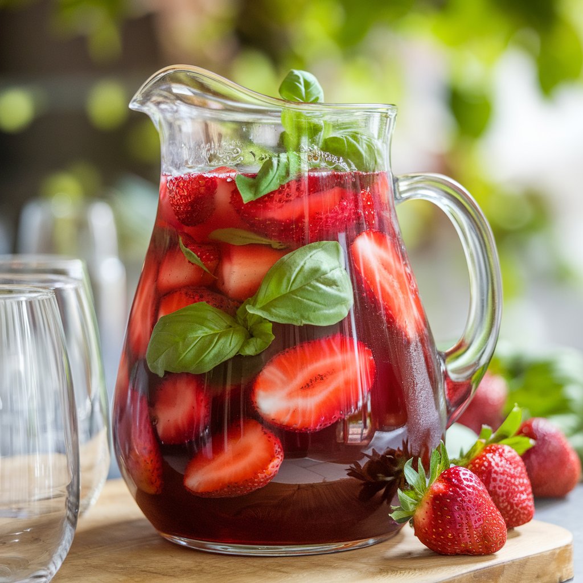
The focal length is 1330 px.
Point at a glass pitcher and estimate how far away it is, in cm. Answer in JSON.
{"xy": [284, 324], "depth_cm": 59.2}
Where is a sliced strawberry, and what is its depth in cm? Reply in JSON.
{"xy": [310, 208], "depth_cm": 61.2}
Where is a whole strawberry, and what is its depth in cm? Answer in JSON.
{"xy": [504, 468], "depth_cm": 65.8}
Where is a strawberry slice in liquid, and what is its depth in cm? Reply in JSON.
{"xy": [314, 384], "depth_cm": 59.5}
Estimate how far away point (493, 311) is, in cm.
66.8
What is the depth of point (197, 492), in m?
0.605
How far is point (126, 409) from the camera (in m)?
0.644
